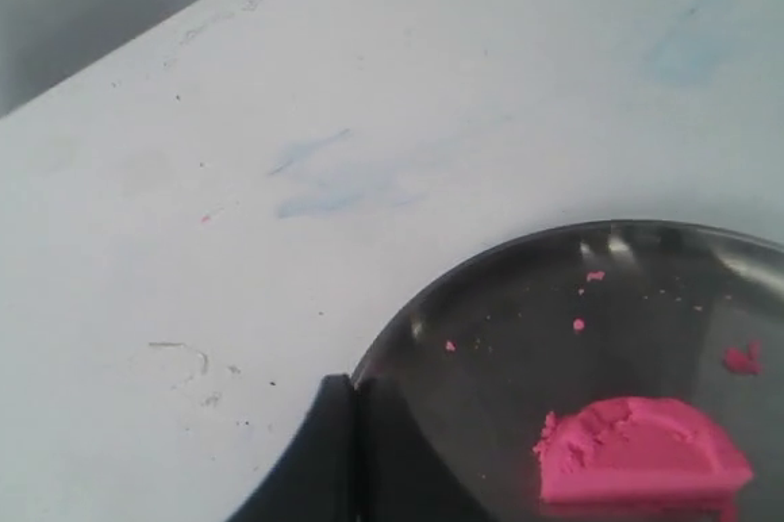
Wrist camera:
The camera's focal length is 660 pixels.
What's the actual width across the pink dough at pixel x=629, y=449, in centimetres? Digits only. 3.7
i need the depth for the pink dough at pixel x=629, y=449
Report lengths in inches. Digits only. 9.4
